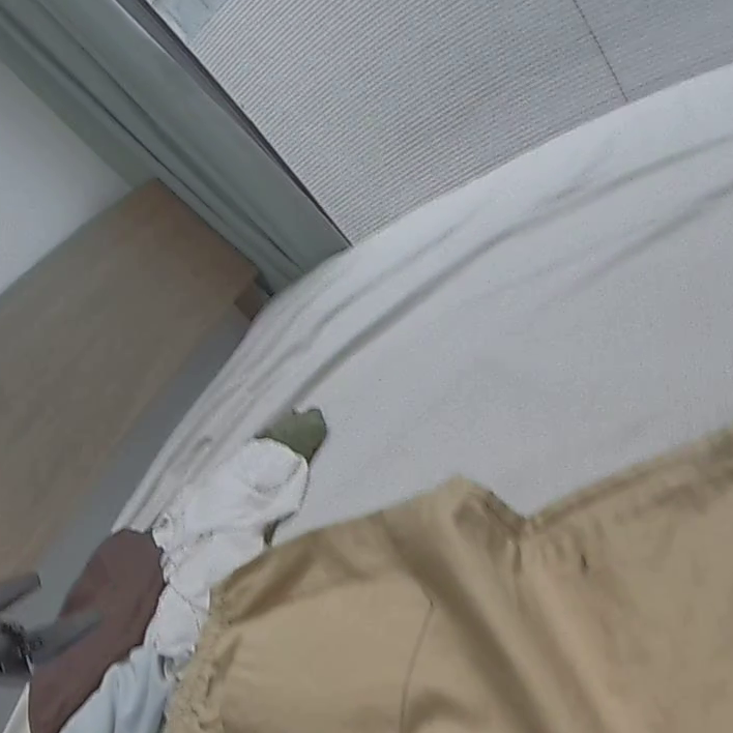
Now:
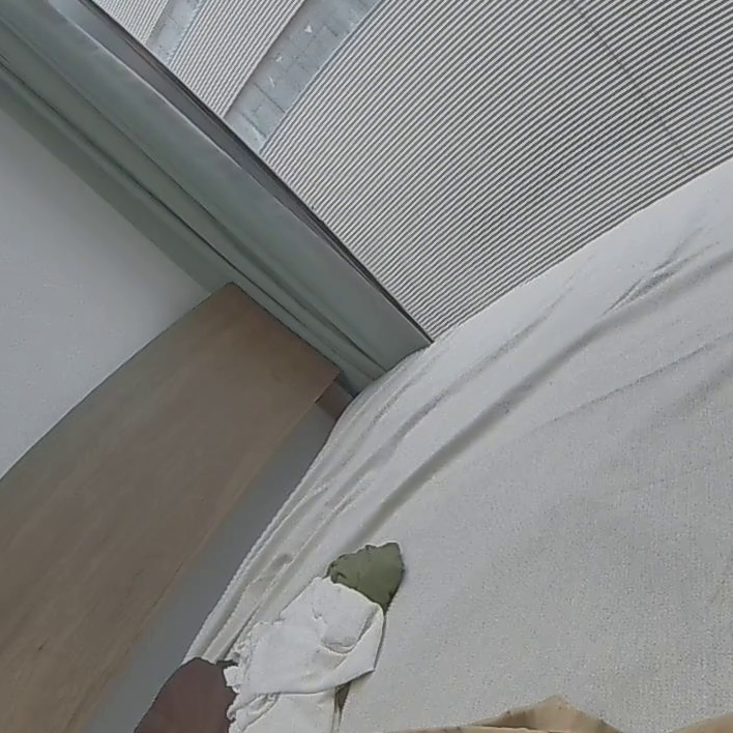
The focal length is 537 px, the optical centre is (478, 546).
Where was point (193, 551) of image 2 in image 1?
[112, 440]
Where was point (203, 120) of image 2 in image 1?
[141, 13]
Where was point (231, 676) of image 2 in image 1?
[160, 536]
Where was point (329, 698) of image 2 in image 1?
[259, 534]
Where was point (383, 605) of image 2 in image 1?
[307, 457]
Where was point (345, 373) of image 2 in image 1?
[264, 273]
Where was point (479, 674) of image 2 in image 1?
[393, 494]
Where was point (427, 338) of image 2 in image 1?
[347, 242]
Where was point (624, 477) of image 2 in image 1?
[520, 342]
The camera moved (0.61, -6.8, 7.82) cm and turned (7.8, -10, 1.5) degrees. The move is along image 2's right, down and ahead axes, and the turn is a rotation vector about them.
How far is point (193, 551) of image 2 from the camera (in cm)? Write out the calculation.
In image 1: (112, 440)
Lens distortion: too large to triangulate
Depth ≈ 100.9 cm
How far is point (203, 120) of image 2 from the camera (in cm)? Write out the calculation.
In image 1: (141, 13)
Lens distortion: too large to triangulate
Depth ≈ 100.9 cm
